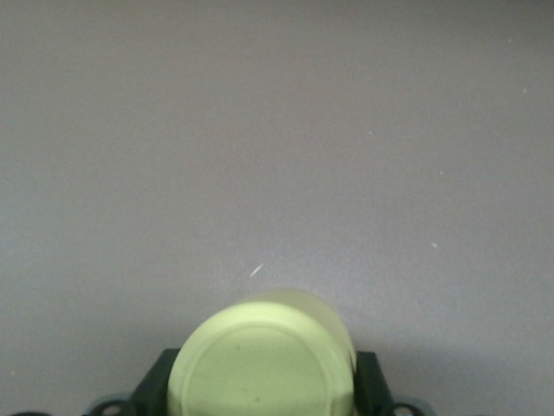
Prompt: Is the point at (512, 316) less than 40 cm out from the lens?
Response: yes

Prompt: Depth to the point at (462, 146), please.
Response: The depth is 22.1 cm.

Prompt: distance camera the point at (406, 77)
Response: That's 23.6 cm.

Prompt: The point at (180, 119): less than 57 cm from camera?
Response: yes

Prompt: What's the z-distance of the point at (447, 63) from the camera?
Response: Its depth is about 23.6 cm.

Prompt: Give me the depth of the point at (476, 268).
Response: About 20.2 cm from the camera.

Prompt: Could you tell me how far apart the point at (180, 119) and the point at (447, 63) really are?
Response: About 15.7 cm apart.

